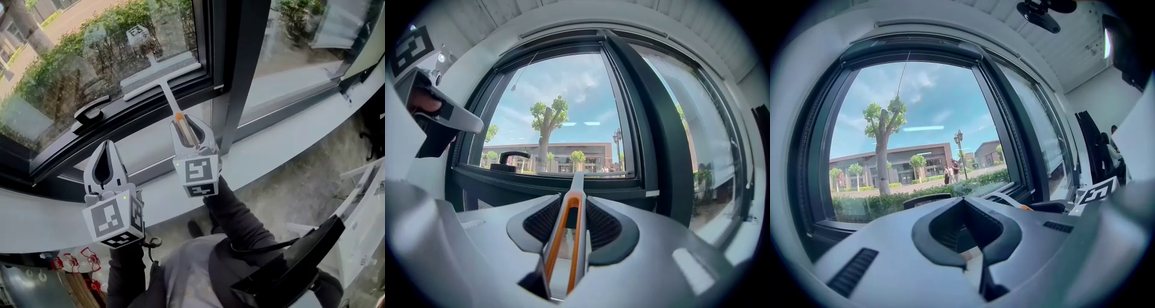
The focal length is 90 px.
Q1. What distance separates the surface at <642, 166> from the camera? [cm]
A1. 16.5 cm.

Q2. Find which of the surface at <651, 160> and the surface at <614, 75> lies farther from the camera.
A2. The surface at <614, 75>.

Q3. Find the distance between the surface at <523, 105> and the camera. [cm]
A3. 37.7 cm.

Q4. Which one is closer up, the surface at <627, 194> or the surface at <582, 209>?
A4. The surface at <582, 209>.

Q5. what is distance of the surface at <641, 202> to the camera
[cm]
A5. 14.4 cm.

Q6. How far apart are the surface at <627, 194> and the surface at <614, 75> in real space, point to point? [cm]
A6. 38.0 cm.

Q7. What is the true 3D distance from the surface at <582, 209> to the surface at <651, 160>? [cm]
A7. 16.5 cm.

